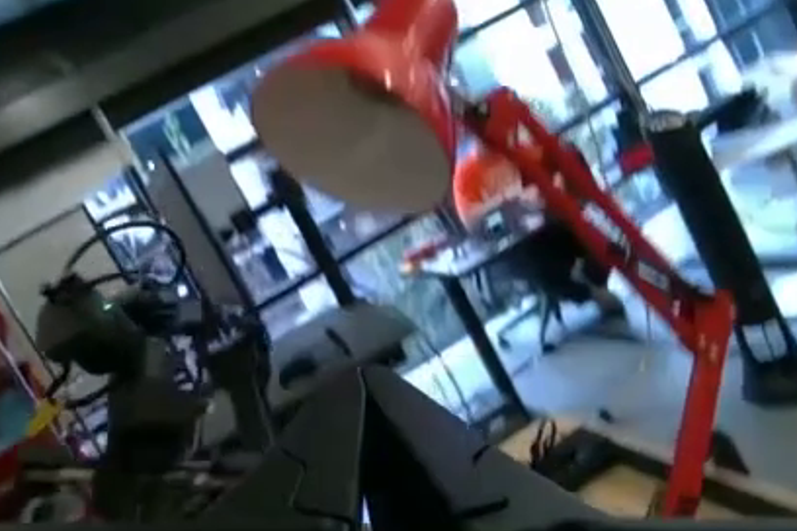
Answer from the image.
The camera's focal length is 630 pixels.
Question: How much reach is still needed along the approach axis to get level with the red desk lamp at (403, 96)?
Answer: About 24.2 cm.

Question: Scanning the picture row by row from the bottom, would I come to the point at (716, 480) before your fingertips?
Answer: Yes.

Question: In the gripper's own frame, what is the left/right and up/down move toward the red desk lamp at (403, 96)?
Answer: Right by 3.9 cm, up by 3.1 cm.

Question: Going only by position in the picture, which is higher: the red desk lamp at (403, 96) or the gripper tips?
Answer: The red desk lamp at (403, 96).

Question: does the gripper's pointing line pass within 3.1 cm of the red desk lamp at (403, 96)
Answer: No.

